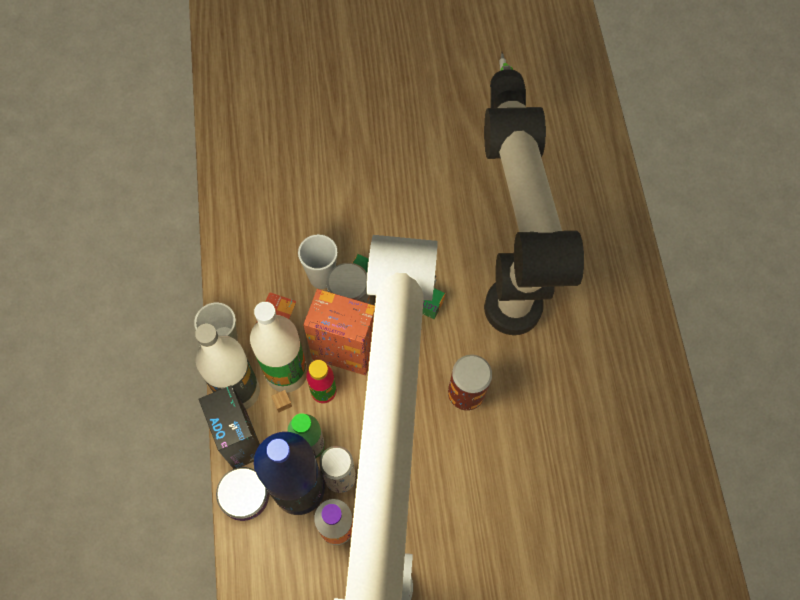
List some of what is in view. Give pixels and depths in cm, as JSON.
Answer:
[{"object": "bottle", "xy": [321, 382], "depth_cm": 143.9}, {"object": "block", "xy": [281, 401], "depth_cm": 150.9}]

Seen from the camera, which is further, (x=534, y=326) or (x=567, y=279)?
(x=534, y=326)

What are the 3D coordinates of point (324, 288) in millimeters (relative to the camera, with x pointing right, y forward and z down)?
(-140, 1617, -21)

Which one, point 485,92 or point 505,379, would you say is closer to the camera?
point 505,379

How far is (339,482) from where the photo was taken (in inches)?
54.47

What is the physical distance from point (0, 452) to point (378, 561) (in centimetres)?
170.0

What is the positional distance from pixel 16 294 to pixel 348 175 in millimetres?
1246

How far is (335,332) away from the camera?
139.3 centimetres

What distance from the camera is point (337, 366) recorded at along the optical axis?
1.557 m

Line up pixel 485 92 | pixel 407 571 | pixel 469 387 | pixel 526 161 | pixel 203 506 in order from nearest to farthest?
1. pixel 407 571
2. pixel 526 161
3. pixel 469 387
4. pixel 485 92
5. pixel 203 506

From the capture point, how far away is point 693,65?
2.773m

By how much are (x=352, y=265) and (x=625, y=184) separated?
0.585 metres

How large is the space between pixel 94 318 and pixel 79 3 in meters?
1.110

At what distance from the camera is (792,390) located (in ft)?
7.793

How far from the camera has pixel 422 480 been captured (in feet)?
4.882

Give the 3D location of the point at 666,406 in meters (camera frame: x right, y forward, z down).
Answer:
(0.473, 1.543, 0.189)

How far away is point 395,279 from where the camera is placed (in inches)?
43.09

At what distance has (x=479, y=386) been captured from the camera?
1.425 metres
